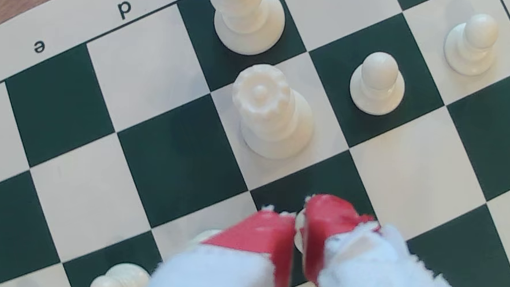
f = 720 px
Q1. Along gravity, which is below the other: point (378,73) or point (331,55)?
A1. Point (331,55)

